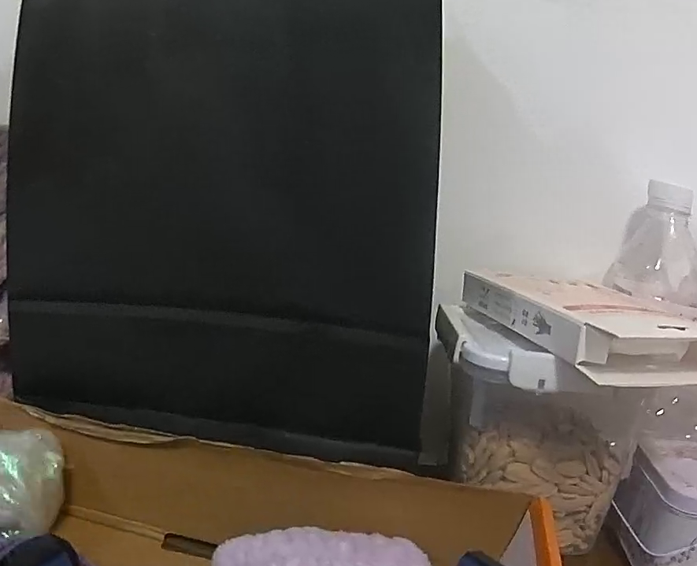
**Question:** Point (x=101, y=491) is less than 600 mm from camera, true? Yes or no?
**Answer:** Yes

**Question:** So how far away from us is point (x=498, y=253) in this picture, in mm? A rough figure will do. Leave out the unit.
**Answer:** 397

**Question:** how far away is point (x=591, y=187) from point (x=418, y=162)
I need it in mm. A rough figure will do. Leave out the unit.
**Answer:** 178

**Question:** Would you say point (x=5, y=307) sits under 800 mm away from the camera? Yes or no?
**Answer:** Yes

